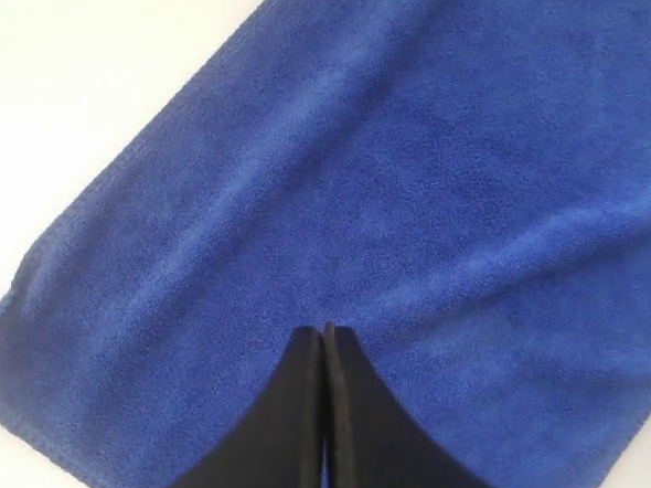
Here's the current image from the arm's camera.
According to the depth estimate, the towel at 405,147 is 26 centimetres from the camera.
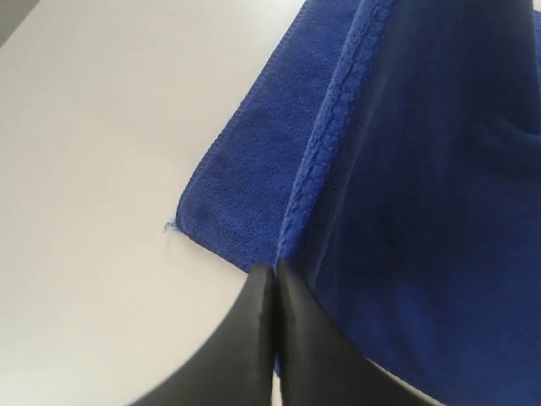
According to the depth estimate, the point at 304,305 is 9 centimetres from the camera.
